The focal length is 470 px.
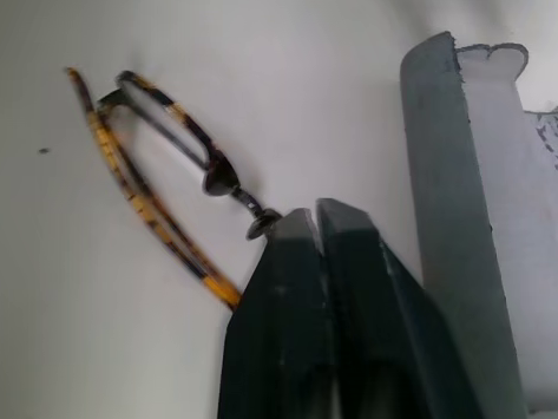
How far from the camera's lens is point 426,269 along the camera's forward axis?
17.2 centimetres

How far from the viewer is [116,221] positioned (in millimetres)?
152

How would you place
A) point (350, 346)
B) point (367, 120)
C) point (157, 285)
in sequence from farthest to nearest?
1. point (367, 120)
2. point (157, 285)
3. point (350, 346)

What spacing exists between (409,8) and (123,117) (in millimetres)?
160

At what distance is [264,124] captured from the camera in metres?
0.18

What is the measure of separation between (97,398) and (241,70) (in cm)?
13.1

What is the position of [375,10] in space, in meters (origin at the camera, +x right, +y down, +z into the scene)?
(0.048, -0.100, 0.230)

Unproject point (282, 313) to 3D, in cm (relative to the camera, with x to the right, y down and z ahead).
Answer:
(0.0, 1.4, 6.5)

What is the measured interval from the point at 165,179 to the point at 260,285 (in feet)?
0.33

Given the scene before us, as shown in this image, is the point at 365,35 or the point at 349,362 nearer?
the point at 349,362

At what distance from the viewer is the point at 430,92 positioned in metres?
0.19

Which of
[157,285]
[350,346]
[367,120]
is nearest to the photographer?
[350,346]

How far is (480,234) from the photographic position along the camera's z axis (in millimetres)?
158

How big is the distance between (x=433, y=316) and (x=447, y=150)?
11.9 cm

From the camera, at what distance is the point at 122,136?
0.16 meters

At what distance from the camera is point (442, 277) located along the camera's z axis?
6.41 inches

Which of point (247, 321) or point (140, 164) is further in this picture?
point (140, 164)

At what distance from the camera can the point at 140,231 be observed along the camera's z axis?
0.15 meters

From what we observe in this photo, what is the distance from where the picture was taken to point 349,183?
18.5cm

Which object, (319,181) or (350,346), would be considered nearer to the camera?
(350,346)

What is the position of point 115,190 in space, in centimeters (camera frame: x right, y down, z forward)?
(-5.5, -0.6, 15.5)

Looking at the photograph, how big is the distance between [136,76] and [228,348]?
13.8 centimetres

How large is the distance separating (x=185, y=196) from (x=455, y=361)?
11.6cm
